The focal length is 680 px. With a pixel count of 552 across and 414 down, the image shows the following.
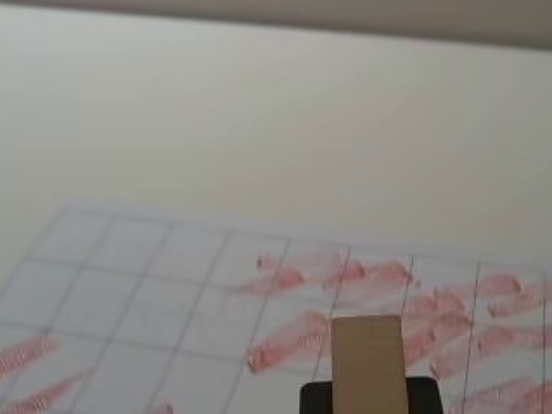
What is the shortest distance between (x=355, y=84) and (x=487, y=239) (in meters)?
0.15

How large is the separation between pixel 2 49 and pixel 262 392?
0.33 metres

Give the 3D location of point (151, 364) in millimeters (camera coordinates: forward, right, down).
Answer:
(308, -54, 70)

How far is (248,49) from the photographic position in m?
0.47

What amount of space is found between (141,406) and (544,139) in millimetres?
262

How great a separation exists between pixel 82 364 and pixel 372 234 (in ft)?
0.50

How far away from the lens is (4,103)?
1.488 feet

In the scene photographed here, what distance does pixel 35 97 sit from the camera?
1.488ft

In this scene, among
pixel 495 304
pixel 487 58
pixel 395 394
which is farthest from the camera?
pixel 487 58

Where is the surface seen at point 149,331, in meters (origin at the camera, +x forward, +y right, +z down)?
(0.320, -0.057, 0.058)

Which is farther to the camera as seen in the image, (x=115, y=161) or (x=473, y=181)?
(x=115, y=161)

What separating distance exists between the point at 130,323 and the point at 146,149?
123 mm

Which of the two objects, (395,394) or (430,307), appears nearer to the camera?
(395,394)

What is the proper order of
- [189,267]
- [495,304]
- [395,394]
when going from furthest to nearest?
[189,267] > [495,304] > [395,394]

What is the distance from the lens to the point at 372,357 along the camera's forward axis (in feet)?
0.54

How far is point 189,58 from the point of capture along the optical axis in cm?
46.8

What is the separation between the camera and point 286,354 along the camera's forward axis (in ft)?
0.99

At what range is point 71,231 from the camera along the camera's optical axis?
0.37 metres

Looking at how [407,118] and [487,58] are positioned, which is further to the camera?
[487,58]

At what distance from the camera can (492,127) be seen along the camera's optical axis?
395 millimetres

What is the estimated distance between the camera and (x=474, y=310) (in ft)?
1.01

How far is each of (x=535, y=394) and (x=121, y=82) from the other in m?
0.32

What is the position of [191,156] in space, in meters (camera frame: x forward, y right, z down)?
(0.404, -0.048, -0.029)
